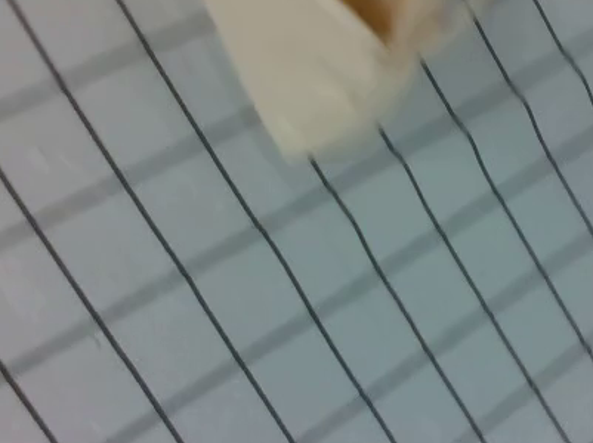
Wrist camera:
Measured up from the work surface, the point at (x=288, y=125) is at 0.031 metres.
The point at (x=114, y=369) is 0.000 metres above the work surface.
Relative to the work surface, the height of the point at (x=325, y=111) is 0.055 metres.
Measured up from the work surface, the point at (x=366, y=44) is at 0.096 metres.
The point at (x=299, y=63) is 0.063 metres above the work surface.
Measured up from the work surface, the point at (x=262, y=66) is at 0.042 metres.
